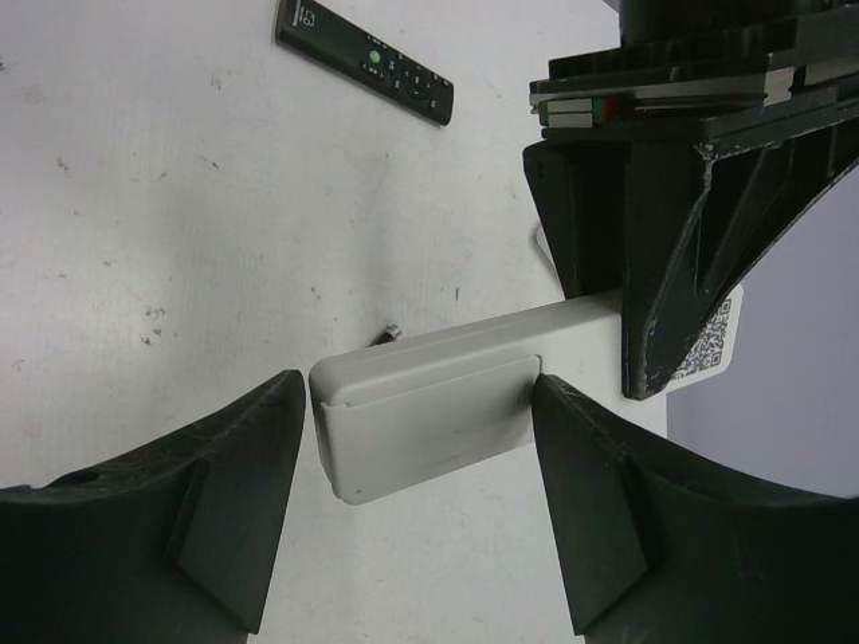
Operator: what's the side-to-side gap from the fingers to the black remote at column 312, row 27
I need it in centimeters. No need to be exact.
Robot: left by 8 cm
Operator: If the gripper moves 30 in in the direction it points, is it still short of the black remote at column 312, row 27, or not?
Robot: no
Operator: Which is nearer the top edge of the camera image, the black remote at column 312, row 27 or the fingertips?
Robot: the black remote at column 312, row 27
